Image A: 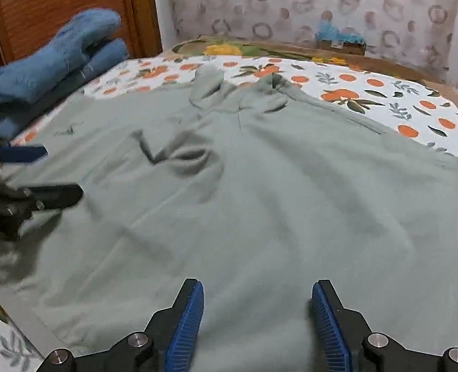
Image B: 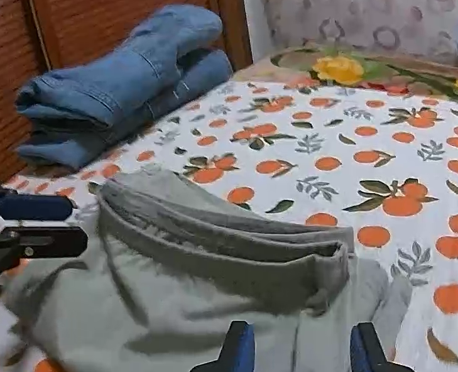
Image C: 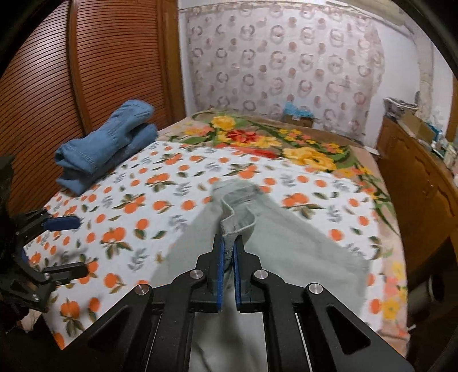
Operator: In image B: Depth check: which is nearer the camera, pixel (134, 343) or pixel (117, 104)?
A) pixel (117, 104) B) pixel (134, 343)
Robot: B) pixel (134, 343)
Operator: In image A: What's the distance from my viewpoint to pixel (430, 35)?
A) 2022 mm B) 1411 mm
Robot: B) 1411 mm
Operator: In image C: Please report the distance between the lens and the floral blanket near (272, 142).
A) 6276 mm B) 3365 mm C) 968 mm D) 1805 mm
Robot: C) 968 mm
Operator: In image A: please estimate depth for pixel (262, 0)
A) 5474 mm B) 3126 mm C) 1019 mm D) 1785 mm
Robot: D) 1785 mm
